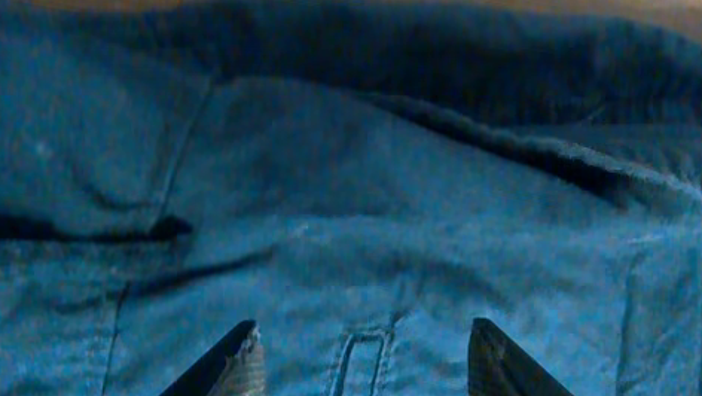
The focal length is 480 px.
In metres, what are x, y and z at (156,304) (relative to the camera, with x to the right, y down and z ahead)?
(-0.051, 0.028, 0.130)

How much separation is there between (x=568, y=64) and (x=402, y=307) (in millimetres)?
114

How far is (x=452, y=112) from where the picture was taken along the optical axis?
0.531ft

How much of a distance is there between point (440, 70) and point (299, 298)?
87mm

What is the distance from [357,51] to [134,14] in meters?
0.061

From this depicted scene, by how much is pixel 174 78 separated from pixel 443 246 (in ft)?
0.331

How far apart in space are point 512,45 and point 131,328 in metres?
0.151

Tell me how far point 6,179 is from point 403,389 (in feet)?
0.442

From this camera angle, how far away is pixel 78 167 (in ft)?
0.382

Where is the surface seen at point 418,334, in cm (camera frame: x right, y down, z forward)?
(2.4, 4.7, 17.0)

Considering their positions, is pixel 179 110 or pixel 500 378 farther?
pixel 179 110

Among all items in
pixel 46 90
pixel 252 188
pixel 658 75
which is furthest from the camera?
pixel 658 75

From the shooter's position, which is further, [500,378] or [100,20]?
[100,20]

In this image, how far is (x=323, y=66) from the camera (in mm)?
141

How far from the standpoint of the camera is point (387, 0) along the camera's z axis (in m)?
0.144

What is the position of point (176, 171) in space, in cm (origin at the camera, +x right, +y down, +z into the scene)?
(-4.5, -0.7, 12.5)

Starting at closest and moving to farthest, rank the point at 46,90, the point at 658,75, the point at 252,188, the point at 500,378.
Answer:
the point at 500,378 → the point at 46,90 → the point at 252,188 → the point at 658,75

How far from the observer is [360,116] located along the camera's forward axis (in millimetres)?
143

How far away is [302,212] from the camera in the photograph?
13.8 cm

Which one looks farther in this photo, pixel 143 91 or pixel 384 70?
pixel 384 70

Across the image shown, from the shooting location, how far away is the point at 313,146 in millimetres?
138

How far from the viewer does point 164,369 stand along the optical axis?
5.28 inches

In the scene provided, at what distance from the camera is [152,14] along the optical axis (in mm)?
118
